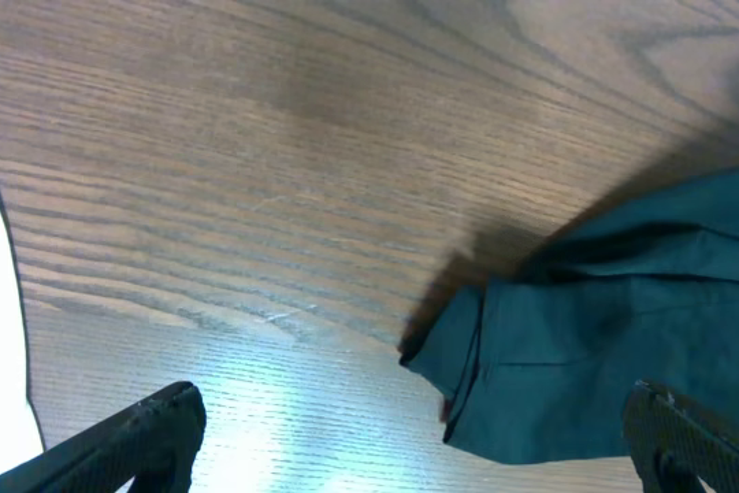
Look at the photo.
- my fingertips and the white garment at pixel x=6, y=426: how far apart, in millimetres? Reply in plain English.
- Straight-line range from the fingertips to the white garment at pixel x=6, y=426: 287mm.
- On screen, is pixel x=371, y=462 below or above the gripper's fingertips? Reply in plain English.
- In the camera image, pixel x=371, y=462 is below the gripper's fingertips.
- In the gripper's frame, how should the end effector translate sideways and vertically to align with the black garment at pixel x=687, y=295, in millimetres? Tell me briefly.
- Go 203mm to the right and 104mm down.
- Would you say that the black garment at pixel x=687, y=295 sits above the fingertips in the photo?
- Yes.
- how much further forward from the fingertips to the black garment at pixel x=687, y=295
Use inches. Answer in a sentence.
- Along the gripper's pointing direction, the black garment at pixel x=687, y=295 lies ahead of the fingertips by 8in.
